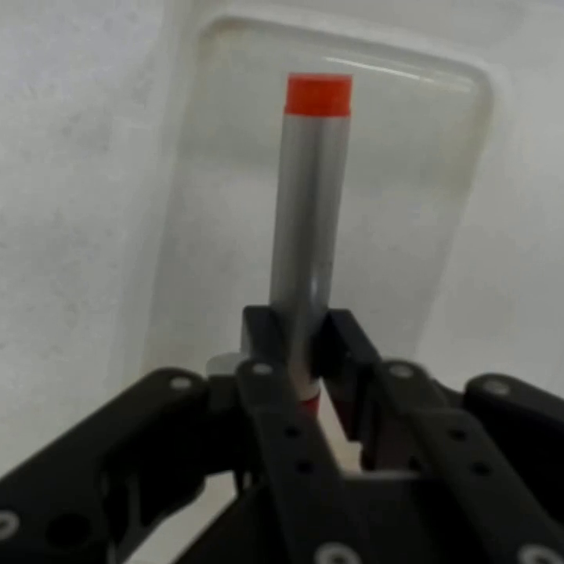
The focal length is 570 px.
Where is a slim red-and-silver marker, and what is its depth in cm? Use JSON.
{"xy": [317, 99], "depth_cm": 14.3}
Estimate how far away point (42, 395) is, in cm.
22.9
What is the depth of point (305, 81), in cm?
14.3
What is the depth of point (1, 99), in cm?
19.3
